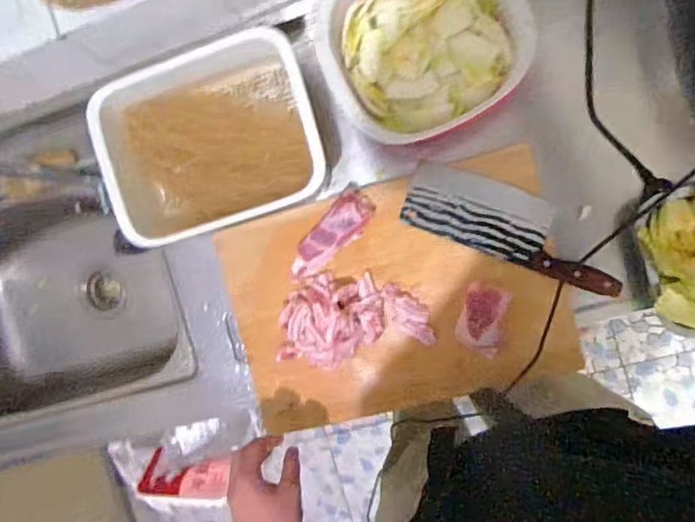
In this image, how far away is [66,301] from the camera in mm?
1136

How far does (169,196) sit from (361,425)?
1135 mm

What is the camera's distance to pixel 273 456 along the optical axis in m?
0.674

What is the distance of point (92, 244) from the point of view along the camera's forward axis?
3.769 feet

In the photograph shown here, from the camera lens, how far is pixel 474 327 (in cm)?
71.8

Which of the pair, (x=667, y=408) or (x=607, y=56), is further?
(x=667, y=408)

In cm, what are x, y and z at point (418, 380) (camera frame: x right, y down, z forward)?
(10.4, 17.7, 76.5)

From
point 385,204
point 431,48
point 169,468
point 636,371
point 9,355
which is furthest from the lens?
point 636,371

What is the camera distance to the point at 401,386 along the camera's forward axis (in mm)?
770

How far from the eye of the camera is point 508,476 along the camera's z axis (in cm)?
55.0

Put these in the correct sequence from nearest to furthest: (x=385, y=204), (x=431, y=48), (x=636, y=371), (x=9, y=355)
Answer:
1. (x=431, y=48)
2. (x=385, y=204)
3. (x=9, y=355)
4. (x=636, y=371)

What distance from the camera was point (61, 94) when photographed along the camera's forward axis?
885 millimetres

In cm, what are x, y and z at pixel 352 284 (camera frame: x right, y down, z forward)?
(0.8, 3.4, 75.4)

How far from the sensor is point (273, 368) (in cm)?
77.3

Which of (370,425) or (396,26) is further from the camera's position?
(370,425)

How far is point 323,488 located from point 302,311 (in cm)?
114.7

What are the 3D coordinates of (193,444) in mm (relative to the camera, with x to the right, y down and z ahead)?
(-258, 308, 868)

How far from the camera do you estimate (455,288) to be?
0.734 m

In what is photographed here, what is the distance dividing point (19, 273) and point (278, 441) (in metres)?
0.697

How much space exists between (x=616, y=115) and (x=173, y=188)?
76.8 centimetres

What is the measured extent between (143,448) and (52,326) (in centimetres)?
39.4

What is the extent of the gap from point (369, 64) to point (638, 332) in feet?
4.005
